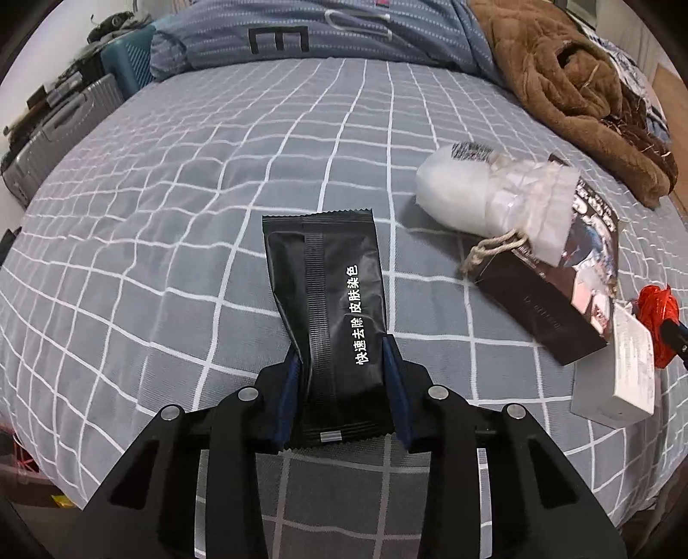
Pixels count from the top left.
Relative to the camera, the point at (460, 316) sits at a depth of 0.144 m.
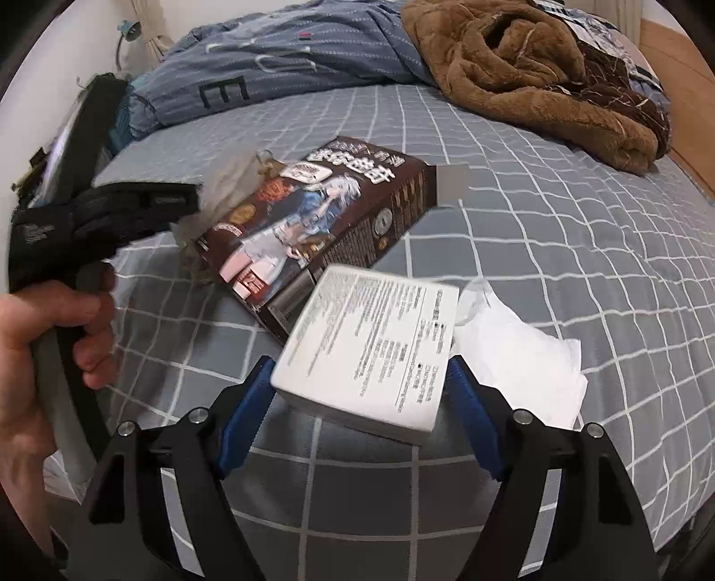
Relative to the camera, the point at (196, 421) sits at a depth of 0.063 m.
